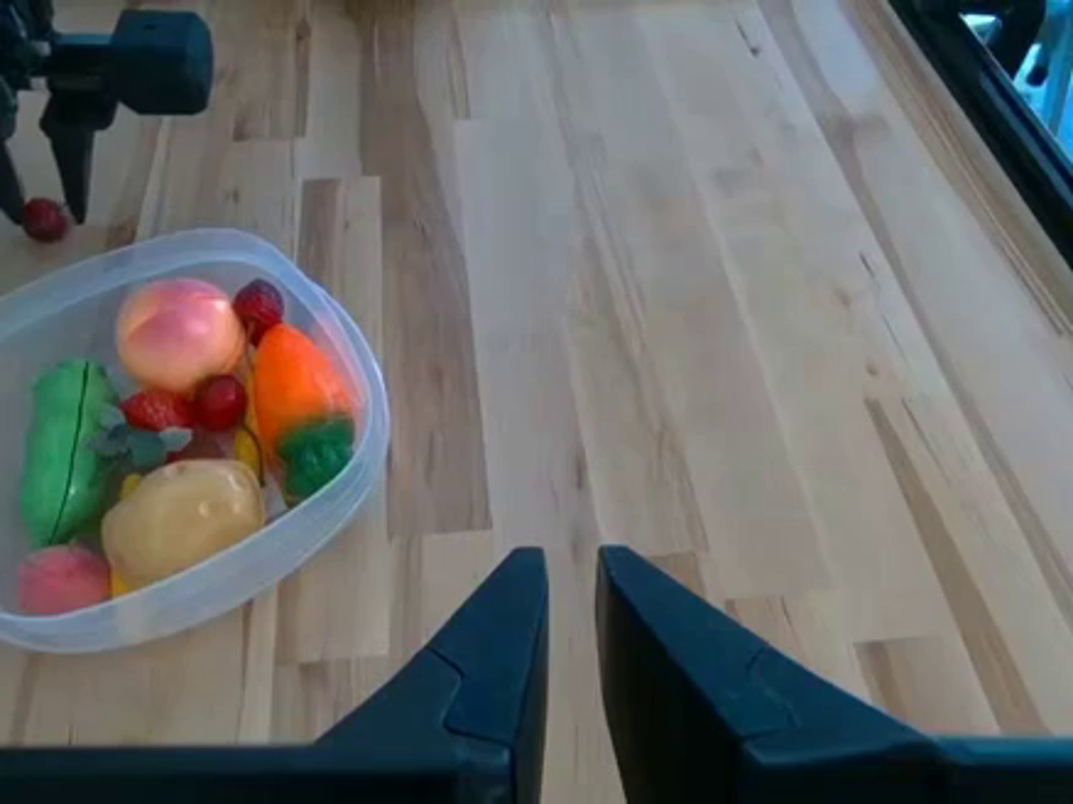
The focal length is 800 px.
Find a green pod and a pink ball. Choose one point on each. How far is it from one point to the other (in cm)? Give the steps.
Green pod: at (67, 474), depth ≈ 30.9 cm
Pink ball: at (62, 574), depth ≈ 28.7 cm
Offset in the image plane ≈ 3.7 cm
Depth offset = 30.9 - 28.7 = 2.2 cm
Distance = √(offset in the image plane² + depth offset²) = √(3.7² + 2.2²) = 4.3 cm
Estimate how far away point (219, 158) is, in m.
0.467
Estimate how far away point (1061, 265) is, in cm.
42.4
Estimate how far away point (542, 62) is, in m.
0.525
